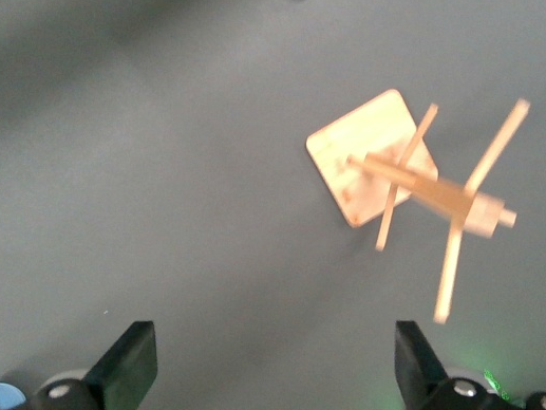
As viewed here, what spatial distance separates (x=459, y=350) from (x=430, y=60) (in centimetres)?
50.2

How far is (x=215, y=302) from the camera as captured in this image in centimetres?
67.9

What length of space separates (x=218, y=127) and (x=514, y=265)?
551 millimetres

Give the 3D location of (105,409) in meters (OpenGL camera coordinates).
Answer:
(-0.046, -0.057, -0.117)

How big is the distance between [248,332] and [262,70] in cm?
42.3

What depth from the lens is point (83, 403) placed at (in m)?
0.104

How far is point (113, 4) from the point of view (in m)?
0.572

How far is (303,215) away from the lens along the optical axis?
2.135ft

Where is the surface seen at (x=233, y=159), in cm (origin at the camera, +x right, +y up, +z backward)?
(-5.9, 7.1, -62.7)

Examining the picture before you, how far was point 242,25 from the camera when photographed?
58.3 centimetres

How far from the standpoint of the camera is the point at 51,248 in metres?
0.649

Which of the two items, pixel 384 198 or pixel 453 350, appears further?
pixel 453 350

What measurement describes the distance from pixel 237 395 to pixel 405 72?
60.4cm

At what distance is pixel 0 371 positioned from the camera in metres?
0.693

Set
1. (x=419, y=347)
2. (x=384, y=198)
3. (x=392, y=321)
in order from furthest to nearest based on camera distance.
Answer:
(x=392, y=321)
(x=384, y=198)
(x=419, y=347)

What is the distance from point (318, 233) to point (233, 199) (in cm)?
14.5

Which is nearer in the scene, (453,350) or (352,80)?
(352,80)

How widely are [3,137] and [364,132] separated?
1.745ft

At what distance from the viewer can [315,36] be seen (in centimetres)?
58.9

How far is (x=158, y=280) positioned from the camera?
66.7cm

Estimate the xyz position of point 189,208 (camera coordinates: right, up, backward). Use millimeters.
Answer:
(-128, -5, -642)

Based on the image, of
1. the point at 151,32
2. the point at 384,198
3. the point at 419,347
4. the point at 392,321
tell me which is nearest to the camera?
the point at 419,347

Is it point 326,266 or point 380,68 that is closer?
point 380,68
